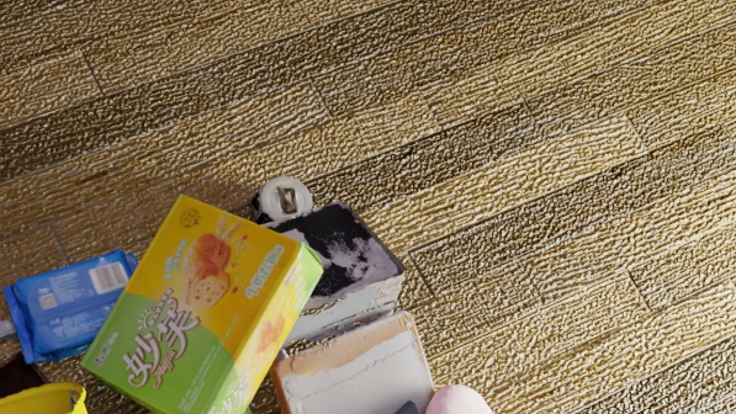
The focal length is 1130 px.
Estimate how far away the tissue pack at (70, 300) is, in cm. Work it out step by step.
Edges: (7, 303), (137, 263)
True size ≈ 14.4 cm
Size in pixels = sqrt((137 - 7)^2 + (303 - 263)^2) = 136 px
Depth = focal length * true size / size in pixels = 1130 * 14.4 / 136 = 119.6 cm
